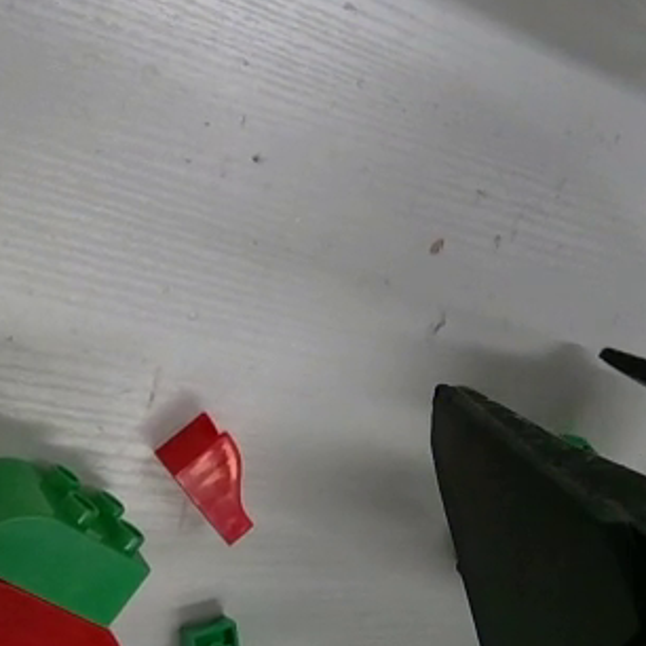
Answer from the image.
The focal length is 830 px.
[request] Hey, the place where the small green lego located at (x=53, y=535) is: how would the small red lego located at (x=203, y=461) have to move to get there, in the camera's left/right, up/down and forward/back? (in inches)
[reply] 1.4 in to the left; 0.5 in down; 1.3 in back
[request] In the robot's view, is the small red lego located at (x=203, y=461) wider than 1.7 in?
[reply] No
